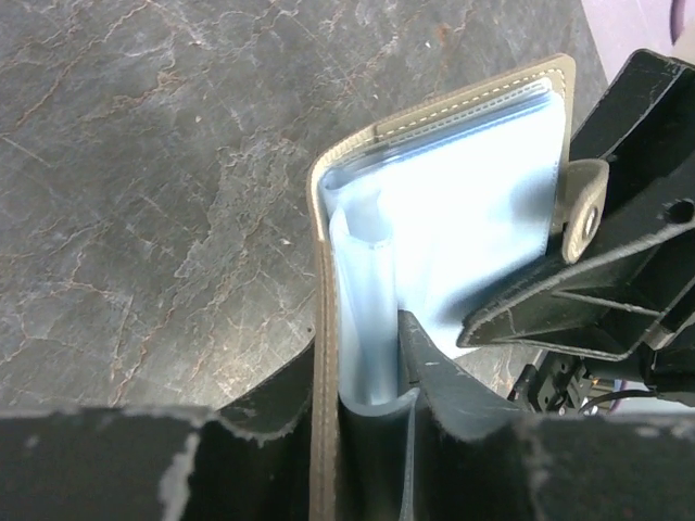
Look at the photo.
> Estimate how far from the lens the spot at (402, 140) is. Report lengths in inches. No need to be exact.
4 in
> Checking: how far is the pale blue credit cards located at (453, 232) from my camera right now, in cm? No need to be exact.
13 cm
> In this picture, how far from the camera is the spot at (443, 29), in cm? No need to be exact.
35 cm
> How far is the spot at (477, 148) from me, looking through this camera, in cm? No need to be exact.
12 cm
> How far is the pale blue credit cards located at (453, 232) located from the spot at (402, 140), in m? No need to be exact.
0.03 m
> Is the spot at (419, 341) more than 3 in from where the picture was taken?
Yes
